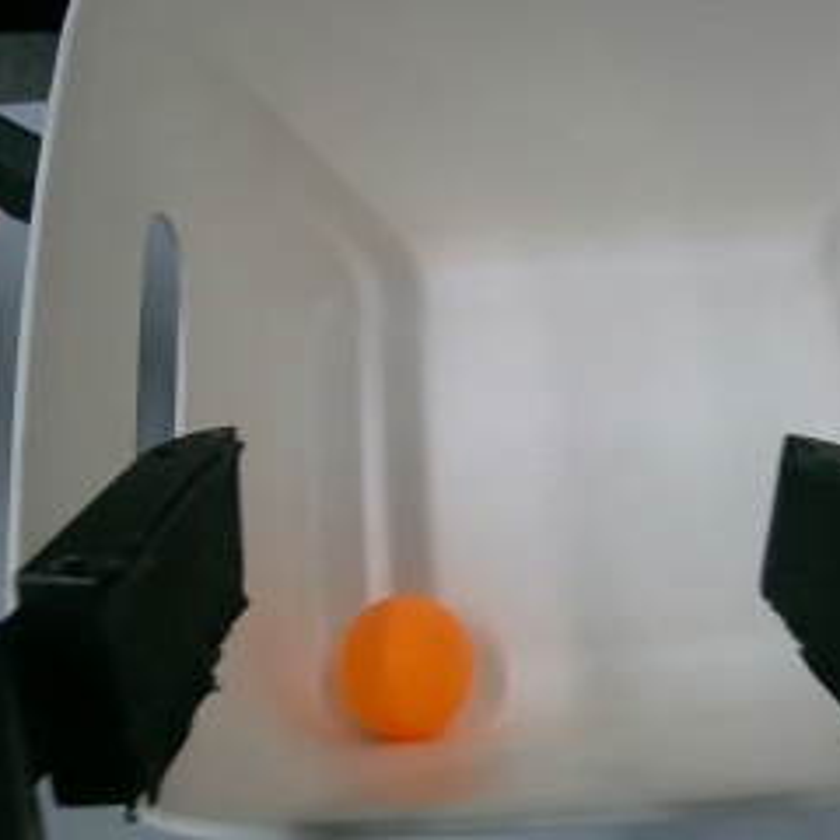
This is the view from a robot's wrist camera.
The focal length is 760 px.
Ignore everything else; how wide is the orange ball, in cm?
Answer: 4.5 cm.
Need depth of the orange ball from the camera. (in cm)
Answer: 22.3 cm.
